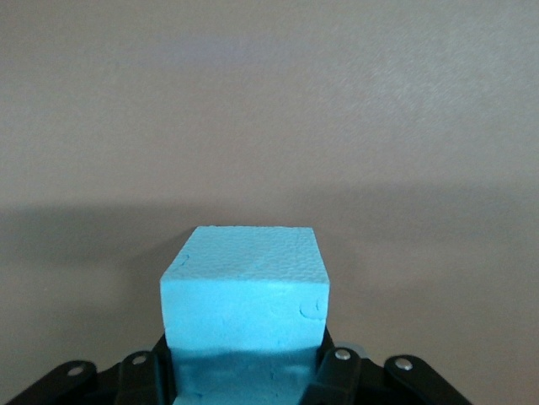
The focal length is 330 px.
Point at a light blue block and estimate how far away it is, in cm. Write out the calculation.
Position in the image: (246, 288)
Endpoints: (162, 315), (326, 315)
Size in the image = 326 − 162 = 164 px
True size ≈ 5.6 cm
Depth = focal length × true size / size in the image = 330 × 5.6 / 164 = 11.3 cm
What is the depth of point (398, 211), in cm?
17.4
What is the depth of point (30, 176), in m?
0.17
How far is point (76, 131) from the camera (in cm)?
16.3
